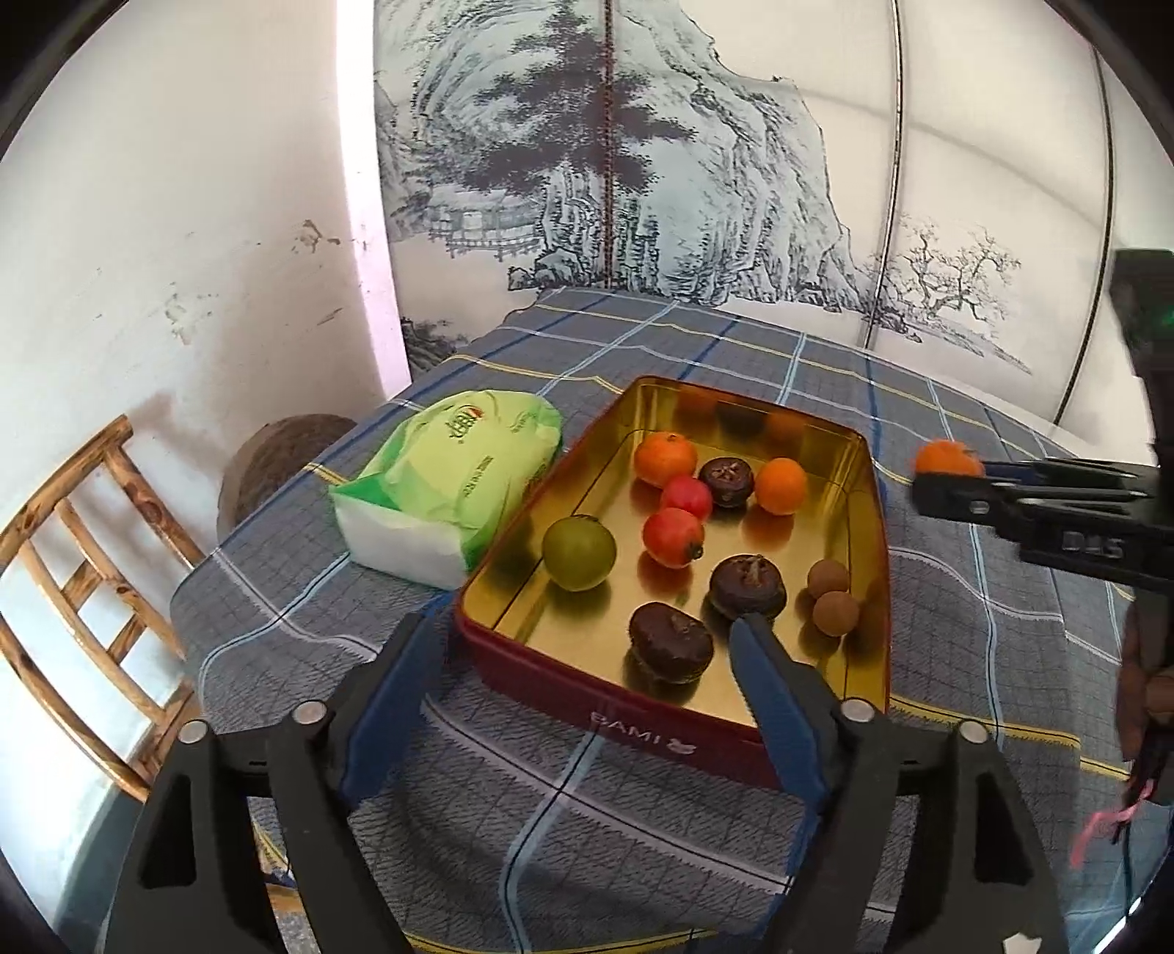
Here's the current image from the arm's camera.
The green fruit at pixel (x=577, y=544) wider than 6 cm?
Nope.
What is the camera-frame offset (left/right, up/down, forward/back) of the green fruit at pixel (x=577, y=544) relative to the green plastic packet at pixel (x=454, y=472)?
Right: 6.1 cm / down: 3.5 cm / back: 0.3 cm.
